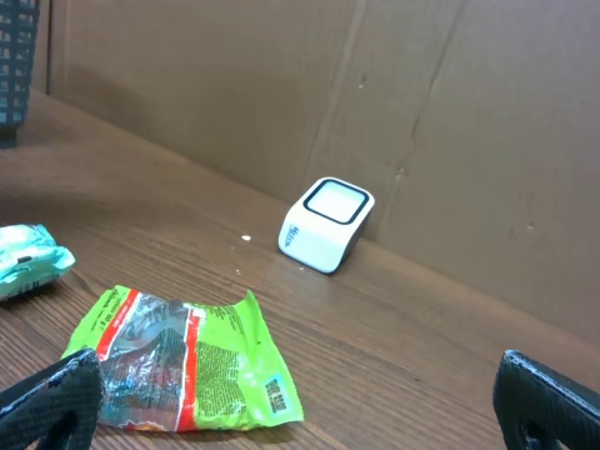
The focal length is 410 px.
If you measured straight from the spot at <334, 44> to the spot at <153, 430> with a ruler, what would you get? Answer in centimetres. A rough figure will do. About 56 centimetres
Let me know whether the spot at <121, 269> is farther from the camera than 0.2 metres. Yes
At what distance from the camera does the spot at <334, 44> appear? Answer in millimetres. About 618 millimetres
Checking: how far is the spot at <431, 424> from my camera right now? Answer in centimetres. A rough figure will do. About 34 centimetres
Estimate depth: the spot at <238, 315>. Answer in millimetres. About 369 millimetres
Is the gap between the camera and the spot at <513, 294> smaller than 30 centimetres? No
